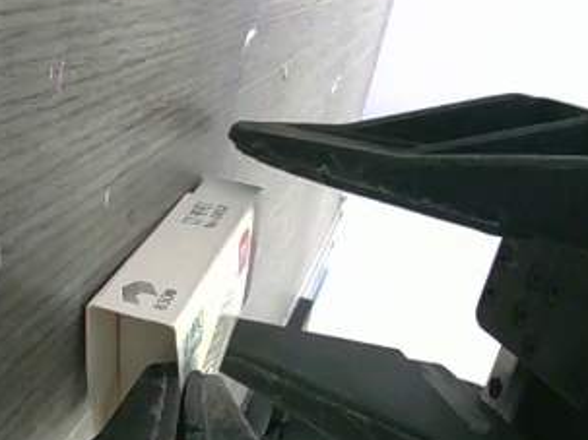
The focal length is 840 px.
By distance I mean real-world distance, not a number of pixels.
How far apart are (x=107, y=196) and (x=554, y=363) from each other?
117 millimetres

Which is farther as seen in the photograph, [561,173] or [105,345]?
[561,173]

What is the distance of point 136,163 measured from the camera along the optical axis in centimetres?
14.1

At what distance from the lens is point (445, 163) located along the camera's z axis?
0.17m

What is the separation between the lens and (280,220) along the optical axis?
362 millimetres

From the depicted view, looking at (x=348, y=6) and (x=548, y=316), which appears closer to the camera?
(x=548, y=316)

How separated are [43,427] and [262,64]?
4.98 inches

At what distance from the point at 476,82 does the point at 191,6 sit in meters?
0.61

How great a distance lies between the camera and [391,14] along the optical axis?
28.09 inches

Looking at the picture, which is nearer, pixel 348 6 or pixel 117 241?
pixel 117 241

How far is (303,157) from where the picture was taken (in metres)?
0.18

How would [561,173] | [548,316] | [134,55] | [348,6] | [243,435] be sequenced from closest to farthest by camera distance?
[243,435] < [134,55] < [561,173] < [548,316] < [348,6]

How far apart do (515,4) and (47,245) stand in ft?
2.15

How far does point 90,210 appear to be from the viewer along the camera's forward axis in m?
0.12

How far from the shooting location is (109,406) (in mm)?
143

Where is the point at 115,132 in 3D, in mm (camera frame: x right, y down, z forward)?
(-27, -13, 127)

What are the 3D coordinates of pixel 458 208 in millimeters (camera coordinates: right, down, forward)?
(31, -2, 168)

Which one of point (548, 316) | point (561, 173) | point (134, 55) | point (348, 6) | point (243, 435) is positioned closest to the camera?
point (243, 435)

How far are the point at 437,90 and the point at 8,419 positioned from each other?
658 millimetres

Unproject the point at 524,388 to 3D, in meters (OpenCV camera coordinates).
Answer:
(0.055, 0.041, 0.208)

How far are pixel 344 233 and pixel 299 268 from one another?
0.910ft

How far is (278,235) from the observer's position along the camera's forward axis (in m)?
0.38

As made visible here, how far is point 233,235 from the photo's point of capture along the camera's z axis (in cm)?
16.8
